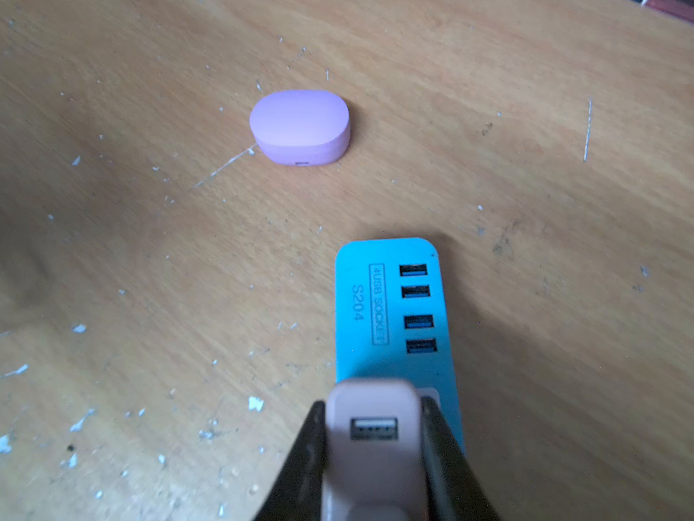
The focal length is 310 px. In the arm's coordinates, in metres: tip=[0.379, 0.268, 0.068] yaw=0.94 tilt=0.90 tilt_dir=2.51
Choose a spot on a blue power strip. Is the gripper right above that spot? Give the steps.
Blue power strip: pixel (393, 341)
Where the gripper would land: (365, 417)
Gap right in the picture ≈ 0.012 m
Gap up in the picture ≈ 0.025 m
Picture right, in the arm's axes = (cos(yaw), sin(yaw)) = (cos(0.94), sin(0.94)) = (0.590, 0.808)
Picture up, in the arm's axes = (-sin(yaw), cos(yaw)) = (-0.808, 0.590)
Move = gap right × picture right + gap up × picture up = 0.012 × (0.590, 0.808) + 0.025 × (-0.808, 0.590) = (-0.013, 0.024) m
New position = tip + move = (0.379, 0.268) + (-0.013, 0.024) = (0.366, 0.292) m
Distance to move = √((-0.013)² + 0.024²) = 0.027 m
Lined up (within 0.02 m)? 0.027 ≥ 0.02, so no
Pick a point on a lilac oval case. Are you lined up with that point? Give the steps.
Lilac oval case: pixel (300, 125)
Where the gripper would land: (365, 417)
Gap right in the picture ≈ -0.038 m
Gap up in the picture ≈ 0.139 m
Picture right, in the arm's axes = (cos(yaw), sin(yaw)) = (cos(0.94), sin(0.94)) = (0.590, 0.808)
Picture up, in the arm's axes = (-sin(yaw), cos(yaw)) = (-0.808, 0.590)
Move = gap right × picture right + gap up × picture up = -0.038 × (0.590, 0.808) + 0.139 × (-0.808, 0.590) = (-0.135, 0.051) m
New position = tip + move = (0.379, 0.268) + (-0.135, 0.051) = (0.244, 0.319) m
Distance to move = √((-0.135)² + 0.051²) = 0.144 m
Lined up (within 0.02 m)? 0.144 ≥ 0.02, so no
